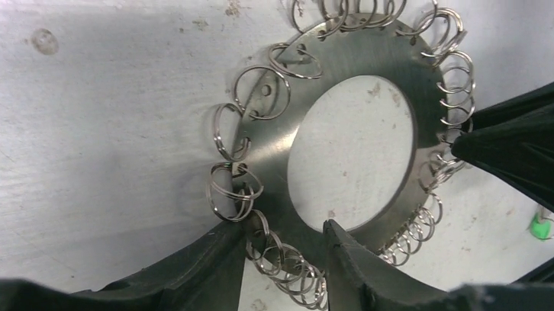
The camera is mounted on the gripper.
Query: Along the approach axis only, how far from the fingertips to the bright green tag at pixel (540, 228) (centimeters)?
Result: 9.9
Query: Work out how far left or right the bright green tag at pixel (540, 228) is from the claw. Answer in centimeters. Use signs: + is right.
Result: +25.6
